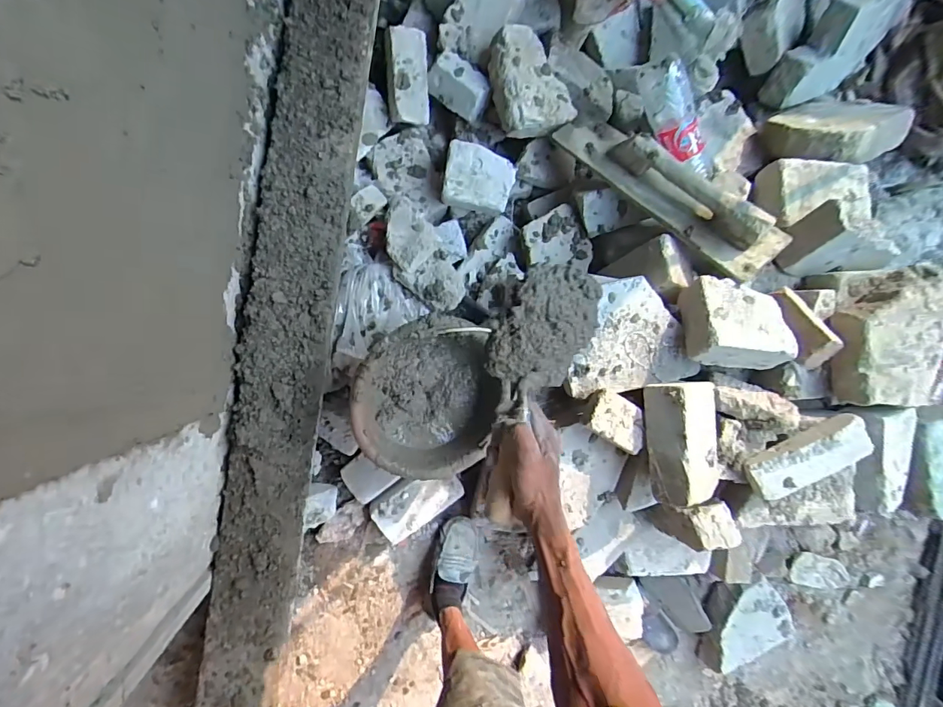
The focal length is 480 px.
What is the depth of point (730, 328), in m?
0.801
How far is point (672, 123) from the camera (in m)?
0.918
